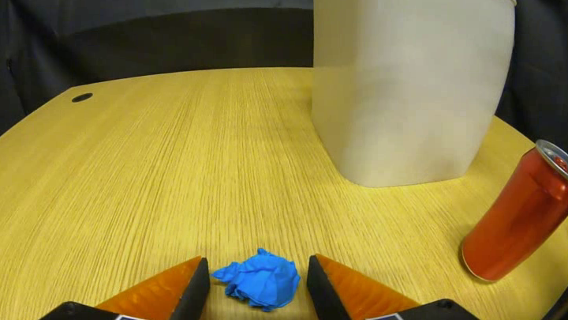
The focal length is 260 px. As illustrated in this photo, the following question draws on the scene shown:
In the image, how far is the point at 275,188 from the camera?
219mm

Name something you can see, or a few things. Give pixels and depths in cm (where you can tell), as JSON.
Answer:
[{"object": "red pop can", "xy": [521, 213]}, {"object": "wooden desktop", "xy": [138, 186], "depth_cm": 20.3}, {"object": "white bin", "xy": [406, 60], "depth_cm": 15.3}, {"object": "blue crumpled paper", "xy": [259, 280], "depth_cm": 12.6}]

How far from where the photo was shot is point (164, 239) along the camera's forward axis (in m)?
0.16

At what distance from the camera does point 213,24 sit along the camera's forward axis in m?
0.49

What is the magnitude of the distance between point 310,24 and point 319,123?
39.2 cm

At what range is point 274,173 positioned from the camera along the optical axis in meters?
0.24

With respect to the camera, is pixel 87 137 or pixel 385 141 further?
pixel 87 137

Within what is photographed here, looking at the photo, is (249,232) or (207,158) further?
(207,158)

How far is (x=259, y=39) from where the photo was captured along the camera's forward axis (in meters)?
0.54

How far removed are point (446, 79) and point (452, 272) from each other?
17.0 cm

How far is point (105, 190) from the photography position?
0.628 ft

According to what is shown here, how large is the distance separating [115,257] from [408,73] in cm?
25.9

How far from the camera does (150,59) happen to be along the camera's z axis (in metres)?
0.52

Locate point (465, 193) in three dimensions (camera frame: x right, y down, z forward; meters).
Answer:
(0.202, 0.042, 0.224)

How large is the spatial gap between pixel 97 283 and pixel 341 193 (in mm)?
212

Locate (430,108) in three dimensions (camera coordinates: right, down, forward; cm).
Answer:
(12.2, -4.7, 18.0)

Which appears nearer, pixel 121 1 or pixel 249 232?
pixel 249 232

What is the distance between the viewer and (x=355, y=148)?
213mm
